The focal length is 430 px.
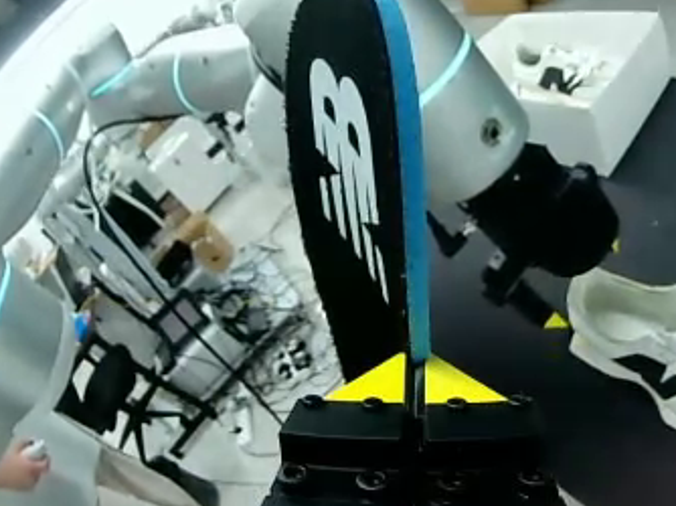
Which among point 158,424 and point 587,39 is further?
point 158,424

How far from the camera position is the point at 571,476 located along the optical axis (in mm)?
365

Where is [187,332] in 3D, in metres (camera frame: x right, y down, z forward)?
(-0.718, 0.383, 1.921)

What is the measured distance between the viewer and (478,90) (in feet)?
0.731

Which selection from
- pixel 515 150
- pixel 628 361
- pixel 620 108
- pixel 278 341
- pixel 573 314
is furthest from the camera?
pixel 278 341

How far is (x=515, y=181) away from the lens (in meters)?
0.270

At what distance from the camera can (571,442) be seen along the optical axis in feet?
1.278

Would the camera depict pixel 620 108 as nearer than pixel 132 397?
Yes

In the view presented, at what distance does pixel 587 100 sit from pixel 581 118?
0.210 m

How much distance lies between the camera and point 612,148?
0.540 m

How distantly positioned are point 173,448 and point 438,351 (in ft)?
6.335

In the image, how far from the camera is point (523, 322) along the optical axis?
52.2 centimetres

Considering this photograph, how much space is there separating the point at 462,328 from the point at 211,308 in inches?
64.48

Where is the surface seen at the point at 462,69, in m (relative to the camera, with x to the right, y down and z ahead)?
(0.067, -0.102, 0.216)

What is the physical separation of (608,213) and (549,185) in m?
0.052

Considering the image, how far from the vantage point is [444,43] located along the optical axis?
0.210 metres

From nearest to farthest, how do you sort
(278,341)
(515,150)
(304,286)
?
(515,150)
(278,341)
(304,286)

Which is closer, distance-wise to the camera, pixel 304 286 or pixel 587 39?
pixel 587 39

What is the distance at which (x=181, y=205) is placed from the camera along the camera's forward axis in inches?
153.67

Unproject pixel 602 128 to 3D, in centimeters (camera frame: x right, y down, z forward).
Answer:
(37.3, -17.4, 50.8)

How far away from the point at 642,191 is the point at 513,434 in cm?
60.7

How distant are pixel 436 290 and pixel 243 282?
1889 millimetres

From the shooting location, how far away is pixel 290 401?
69.21 inches
